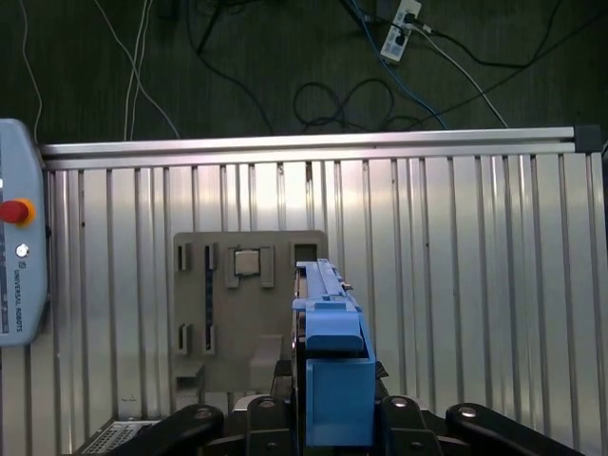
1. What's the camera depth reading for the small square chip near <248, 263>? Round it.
51 cm
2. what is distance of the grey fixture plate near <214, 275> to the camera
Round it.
51 cm
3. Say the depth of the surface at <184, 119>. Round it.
138 cm
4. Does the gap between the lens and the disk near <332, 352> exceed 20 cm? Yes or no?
no
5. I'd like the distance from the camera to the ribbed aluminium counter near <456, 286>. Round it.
53 cm
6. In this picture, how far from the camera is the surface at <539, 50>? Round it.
141 cm
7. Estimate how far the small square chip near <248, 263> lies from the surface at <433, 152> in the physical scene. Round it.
30 cm
